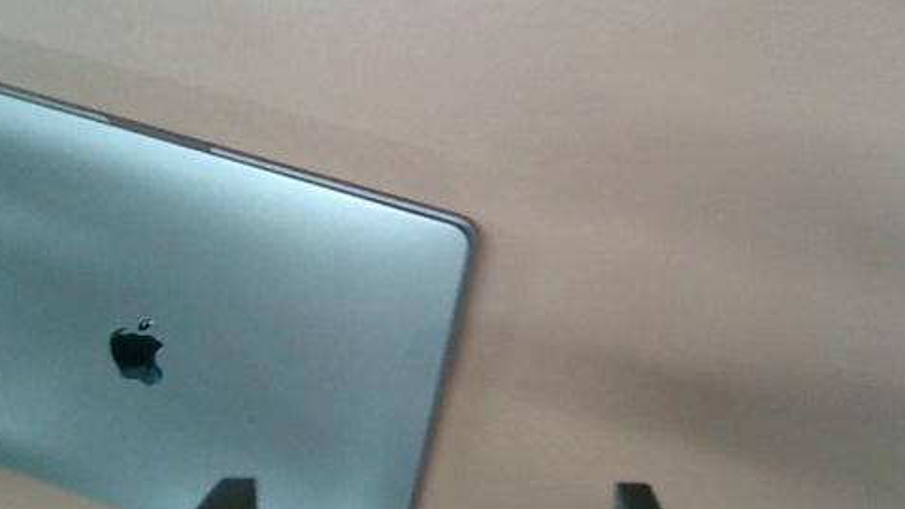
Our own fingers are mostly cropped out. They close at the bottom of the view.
- in-plane offset from the tool axis to the laptop: Left: 16.2 centimeters, up: 0.2 centimeters
- fingertips to the laptop along approach axis: 19.6 centimeters
